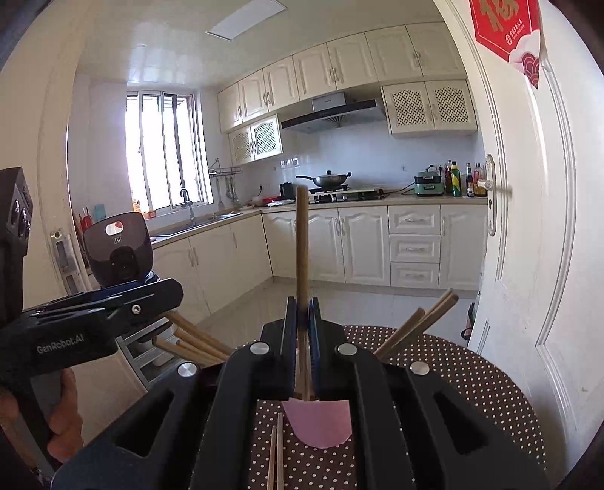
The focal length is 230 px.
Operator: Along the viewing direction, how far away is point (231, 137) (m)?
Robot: The depth is 2.451 meters.
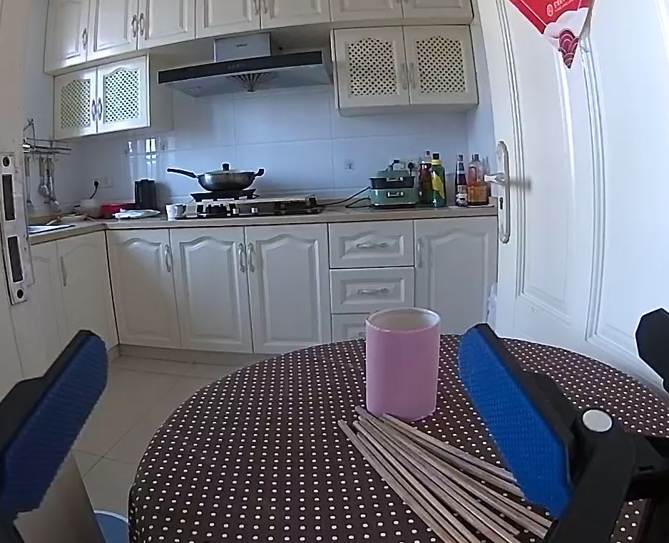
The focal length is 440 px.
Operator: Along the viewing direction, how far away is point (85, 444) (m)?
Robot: The depth is 1.346 meters.
